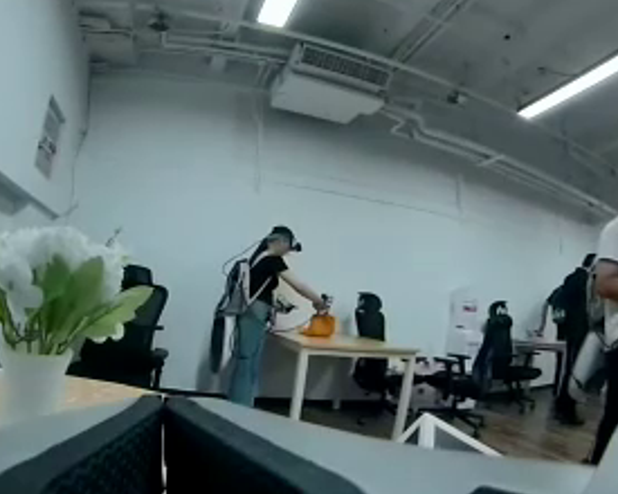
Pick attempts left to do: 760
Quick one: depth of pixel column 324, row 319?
8.7 feet
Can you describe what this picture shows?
An office-like room with white walls, where a person wearing a headset and backpack reaches toward an orange object on a light wooden table, with black chairs, white flowers and other people around.
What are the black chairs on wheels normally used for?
Sitting at a desk
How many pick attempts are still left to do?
760 pick attempts
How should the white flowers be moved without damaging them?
Hold the pot they stand in and keep it upright, without squeezing the petals or leaves.
